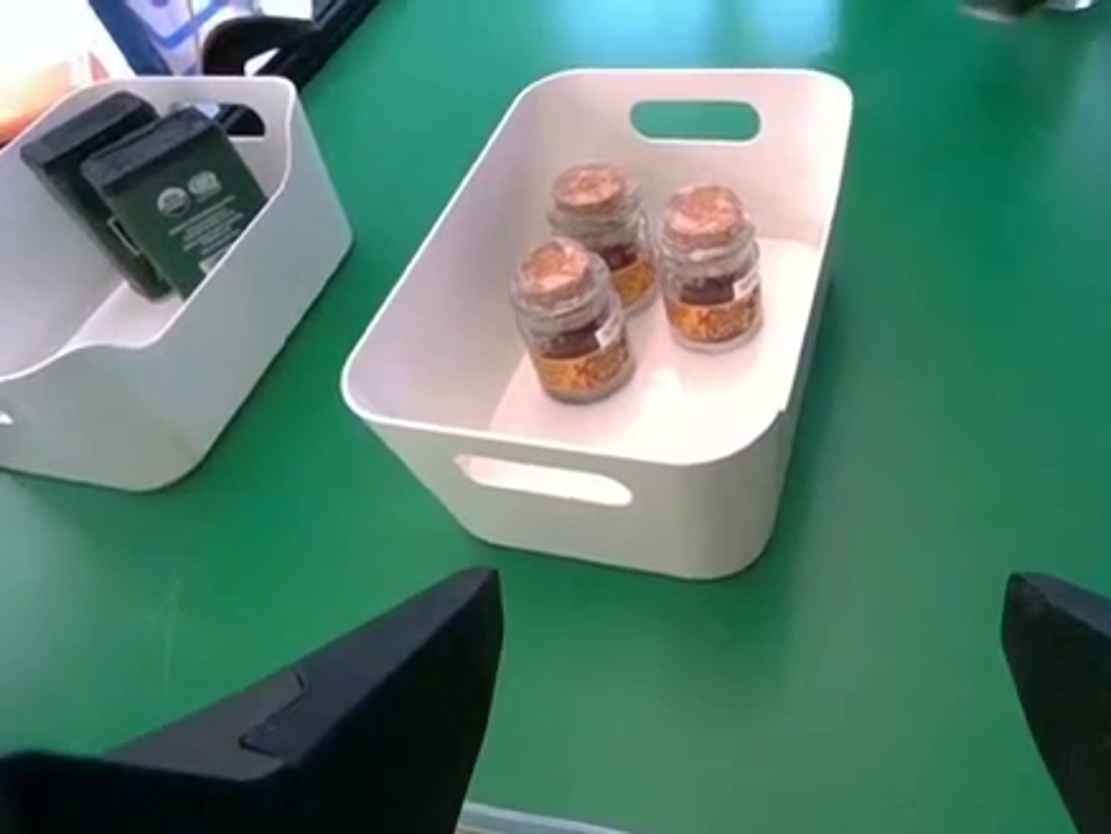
(1) How wide is the lid located at (x=705, y=219) from the gripper's point of view in meters? Roughly is fine. Leave out the unit.
Solution: 0.03
(2) is the jar located at (x=568, y=306) thinner than 0.081 metres across
Solution: yes
(3) how long the jar located at (x=568, y=306) is in meters? Roughly is fine. Leave out the unit.
Solution: 0.06
(4) Compare the depth of the white tray located at (x=626, y=481) and the lid located at (x=705, y=219). Which is farther?
Solution: lid
(5) In three-dimensional space, how far apart are the lid located at (x=705, y=219) and the jar located at (x=568, y=306) in meters? Roughly is fine. Leave out the unit.
Solution: 0.06
